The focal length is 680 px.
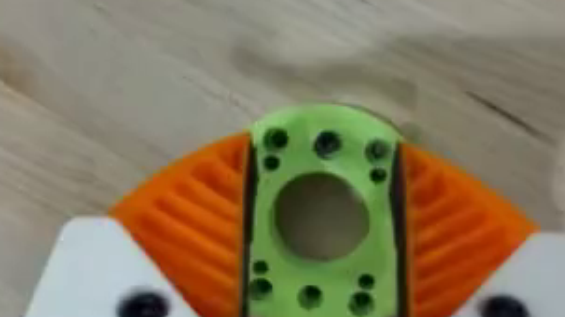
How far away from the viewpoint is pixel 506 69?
0.263 metres

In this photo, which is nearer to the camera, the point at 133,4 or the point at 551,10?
the point at 551,10

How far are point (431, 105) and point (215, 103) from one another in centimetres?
8.8

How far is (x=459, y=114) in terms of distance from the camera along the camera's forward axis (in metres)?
0.266

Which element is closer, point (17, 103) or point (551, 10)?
point (551, 10)

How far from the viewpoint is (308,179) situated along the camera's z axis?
0.893 ft

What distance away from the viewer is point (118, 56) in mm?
287

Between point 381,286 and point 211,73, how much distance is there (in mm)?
109

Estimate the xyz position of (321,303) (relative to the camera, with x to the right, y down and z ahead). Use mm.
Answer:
(15, 54, 255)

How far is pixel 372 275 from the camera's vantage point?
0.829 ft

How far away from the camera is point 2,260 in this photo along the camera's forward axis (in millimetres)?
296

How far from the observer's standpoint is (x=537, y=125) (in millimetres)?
261

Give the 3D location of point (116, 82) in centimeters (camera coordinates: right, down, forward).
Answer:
(-6.9, -3.2, 28.8)

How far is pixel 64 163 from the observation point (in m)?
0.291

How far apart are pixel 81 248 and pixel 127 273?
0.016 metres
